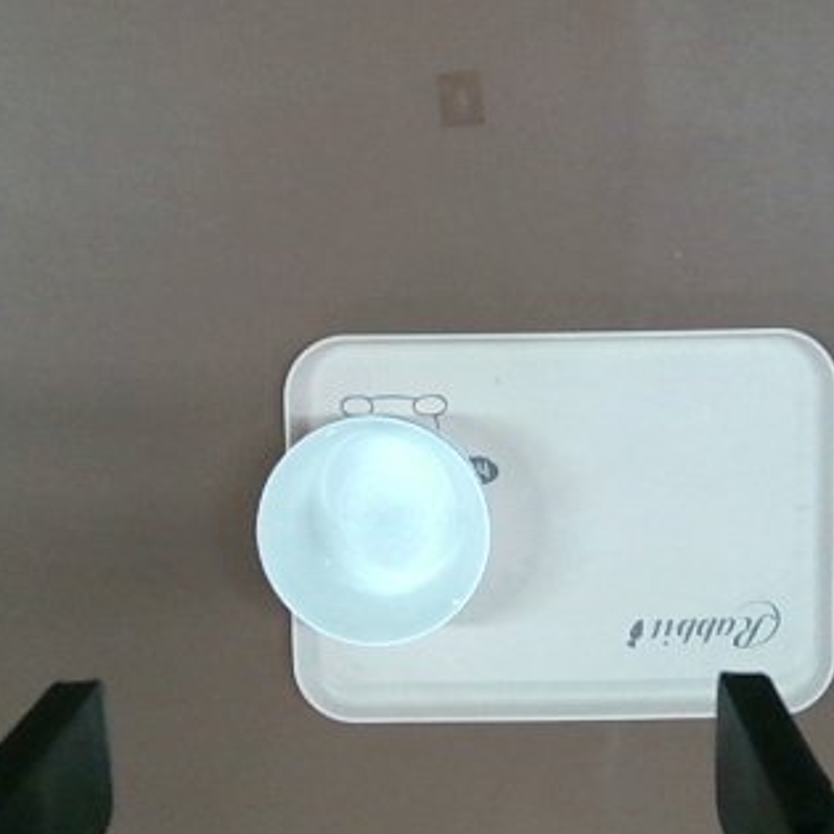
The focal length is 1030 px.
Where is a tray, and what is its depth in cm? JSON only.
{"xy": [660, 467], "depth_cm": 57.4}
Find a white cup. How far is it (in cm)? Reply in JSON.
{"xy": [371, 520], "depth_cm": 56.1}
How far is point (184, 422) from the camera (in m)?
0.578
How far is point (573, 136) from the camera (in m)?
0.565
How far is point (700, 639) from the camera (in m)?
0.580
